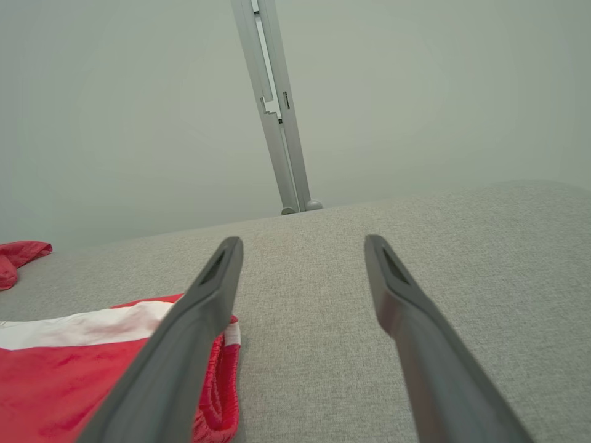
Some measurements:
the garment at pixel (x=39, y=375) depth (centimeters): 24.7
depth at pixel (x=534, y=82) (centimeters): 59.7
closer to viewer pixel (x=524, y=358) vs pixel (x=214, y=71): pixel (x=524, y=358)
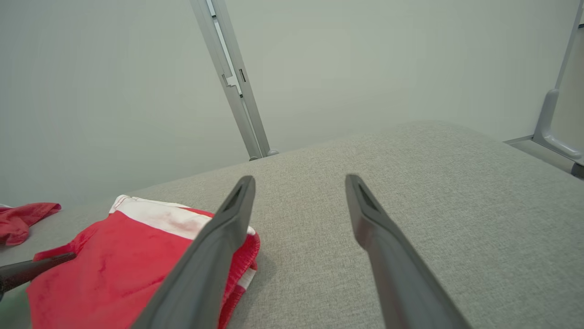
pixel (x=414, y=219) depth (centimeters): 22.6
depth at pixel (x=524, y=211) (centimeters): 20.6
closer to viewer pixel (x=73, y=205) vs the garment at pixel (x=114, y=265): garment at pixel (x=114, y=265)
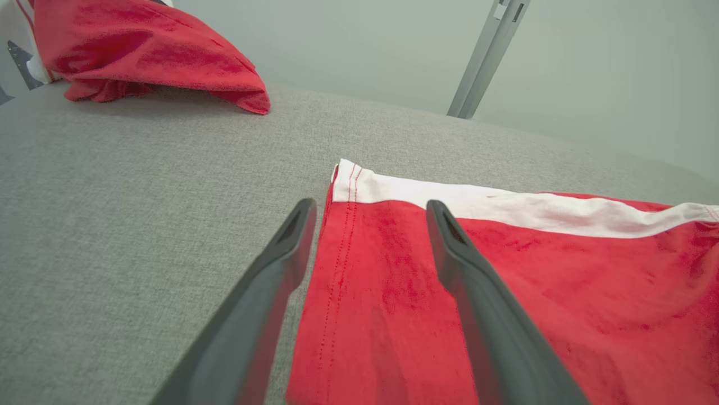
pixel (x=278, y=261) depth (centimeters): 7.6
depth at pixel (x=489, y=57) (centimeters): 60.3
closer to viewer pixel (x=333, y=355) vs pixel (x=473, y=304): pixel (x=473, y=304)
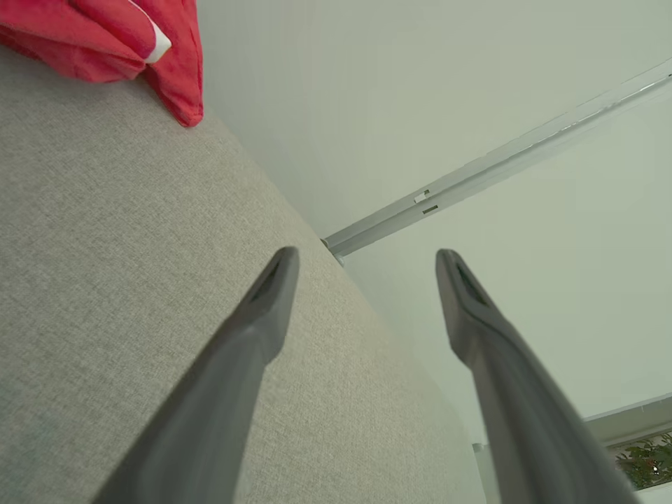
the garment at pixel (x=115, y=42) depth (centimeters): 18.5
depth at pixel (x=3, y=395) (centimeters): 13.8
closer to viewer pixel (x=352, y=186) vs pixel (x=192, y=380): pixel (x=192, y=380)
